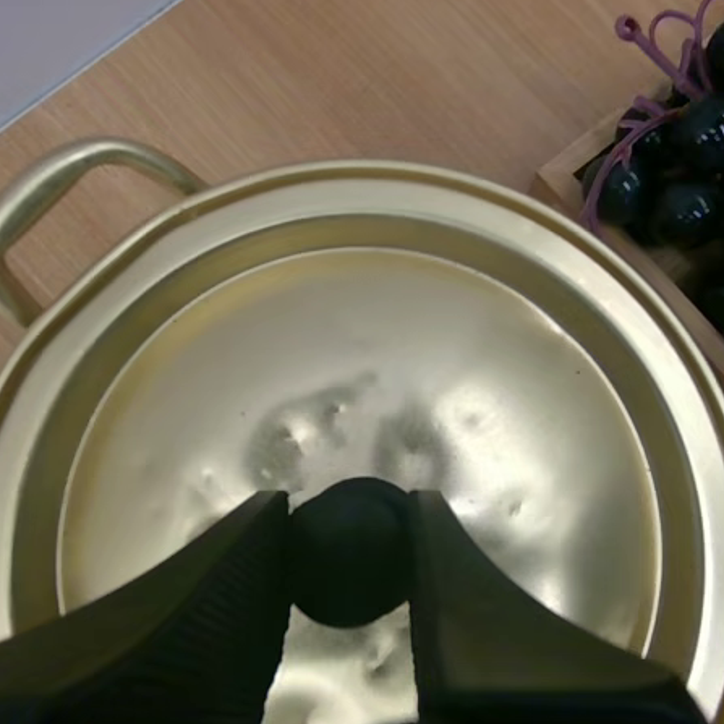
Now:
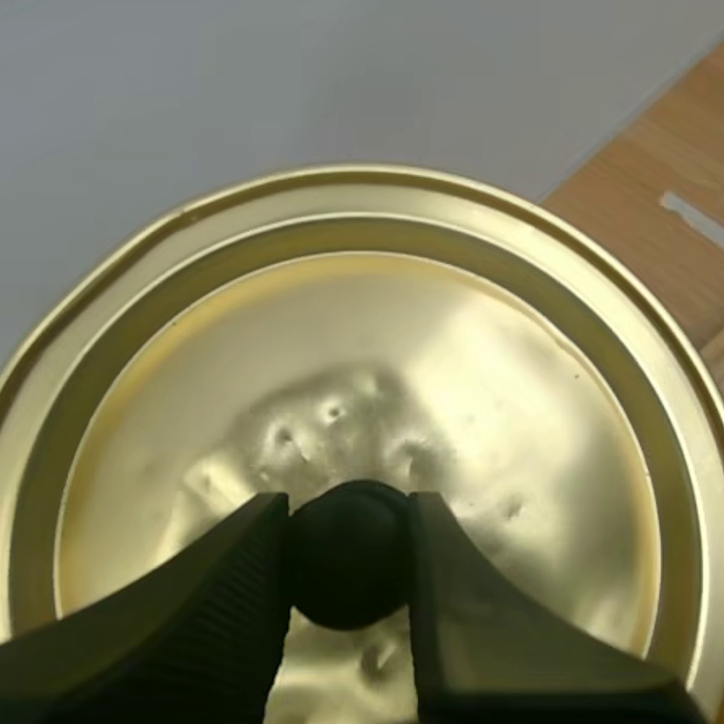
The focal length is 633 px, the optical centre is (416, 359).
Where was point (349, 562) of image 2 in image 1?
moved
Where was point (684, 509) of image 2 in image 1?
moved
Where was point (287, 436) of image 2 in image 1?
moved
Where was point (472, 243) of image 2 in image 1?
moved
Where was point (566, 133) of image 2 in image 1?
out of view
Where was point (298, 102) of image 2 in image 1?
out of view
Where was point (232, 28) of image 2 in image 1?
out of view
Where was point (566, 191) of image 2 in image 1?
out of view
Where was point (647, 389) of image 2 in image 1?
moved
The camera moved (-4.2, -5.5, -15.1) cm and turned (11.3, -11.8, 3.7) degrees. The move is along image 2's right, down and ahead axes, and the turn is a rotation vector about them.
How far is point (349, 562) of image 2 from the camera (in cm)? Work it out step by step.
Same point in image 1: it moved, so can't triangulate
Depth ≈ 11.6 cm
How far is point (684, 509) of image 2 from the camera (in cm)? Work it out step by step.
Same point in image 1: it moved, so can't triangulate
Depth ≈ 13.6 cm
